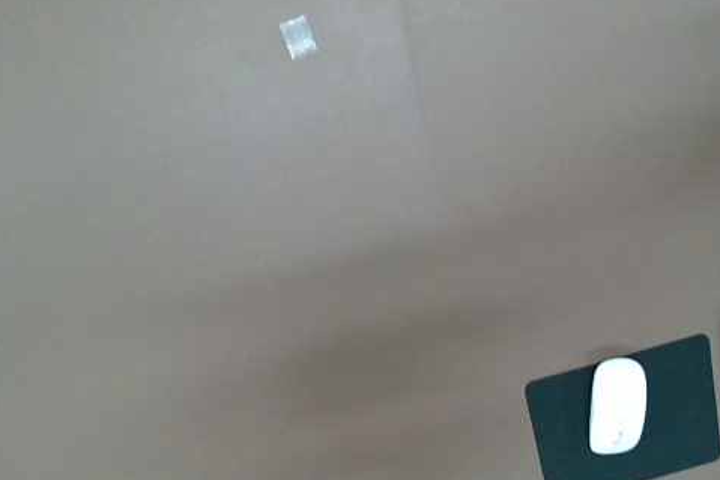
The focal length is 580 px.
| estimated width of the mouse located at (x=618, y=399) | 58 millimetres. |
